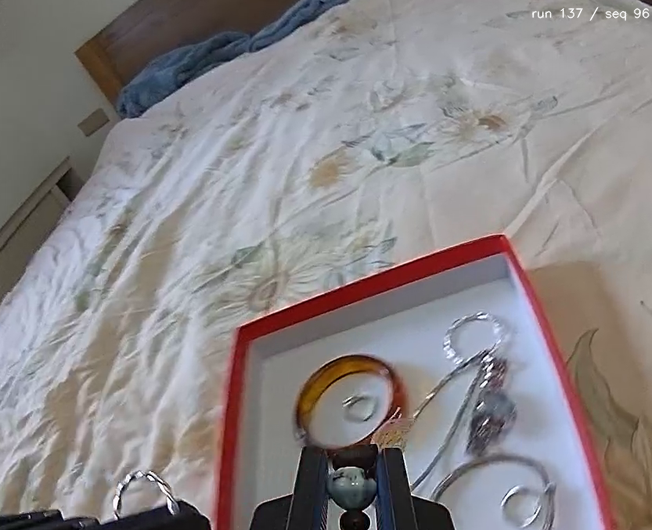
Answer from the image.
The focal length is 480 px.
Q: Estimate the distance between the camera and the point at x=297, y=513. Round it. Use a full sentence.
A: The photo places the point at x=297, y=513 at a depth of 9 centimetres.
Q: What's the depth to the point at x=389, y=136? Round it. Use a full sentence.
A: The z-distance from the camera to the point at x=389, y=136 is 58 centimetres.
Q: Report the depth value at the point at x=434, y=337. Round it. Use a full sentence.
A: The distance between the lens and the point at x=434, y=337 is 31 centimetres.
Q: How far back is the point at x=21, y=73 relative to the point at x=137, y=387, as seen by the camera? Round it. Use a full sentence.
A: How much farther the point at x=21, y=73 is than the point at x=137, y=387 from the camera: 140 centimetres.
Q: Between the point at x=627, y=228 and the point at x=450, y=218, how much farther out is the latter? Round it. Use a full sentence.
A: The point at x=450, y=218 is farther from the camera than the point at x=627, y=228 by 10 centimetres.
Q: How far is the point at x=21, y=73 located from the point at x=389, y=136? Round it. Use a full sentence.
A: In the real scene, the point at x=21, y=73 and the point at x=389, y=136 are separated by 216 centimetres, point to point.
